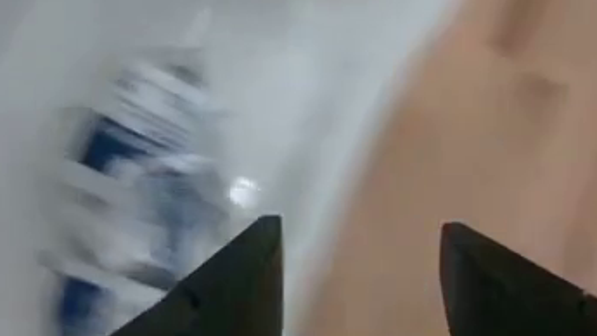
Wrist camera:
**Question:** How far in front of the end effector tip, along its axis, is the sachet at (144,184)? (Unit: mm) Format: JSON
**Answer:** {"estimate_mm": 81}

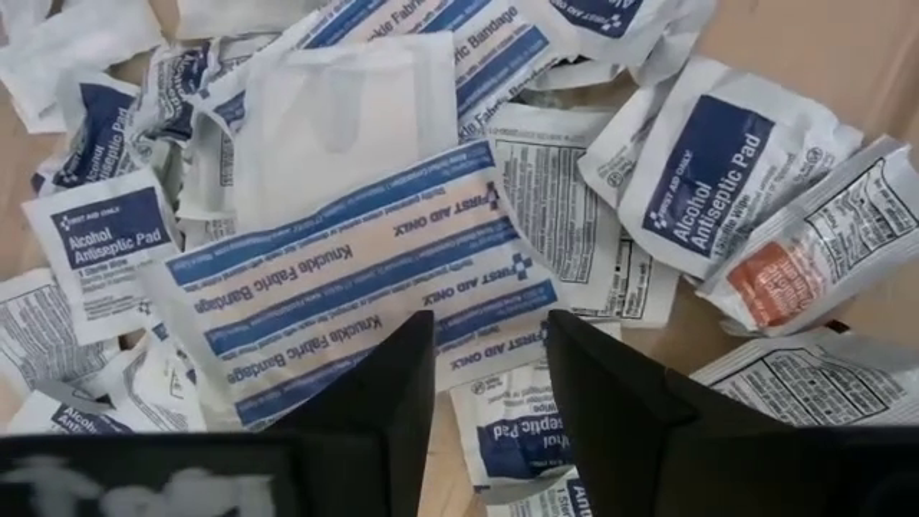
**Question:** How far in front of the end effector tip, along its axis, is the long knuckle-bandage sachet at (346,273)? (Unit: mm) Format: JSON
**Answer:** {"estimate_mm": 6}

